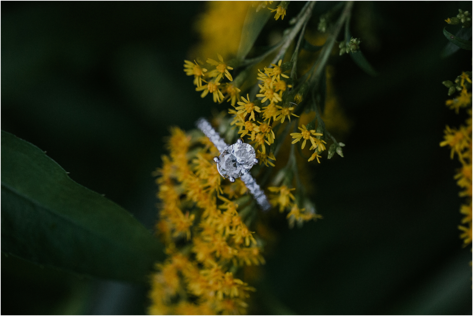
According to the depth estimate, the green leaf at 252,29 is 8.1 centimetres from the camera.
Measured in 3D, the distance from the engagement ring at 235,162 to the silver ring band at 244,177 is 0.3 centimetres.
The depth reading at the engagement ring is 7.7 centimetres.
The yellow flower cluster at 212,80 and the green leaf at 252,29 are 1.1 centimetres apart.
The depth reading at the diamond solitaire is 7.7 centimetres.
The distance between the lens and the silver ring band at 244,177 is 7.8 centimetres.
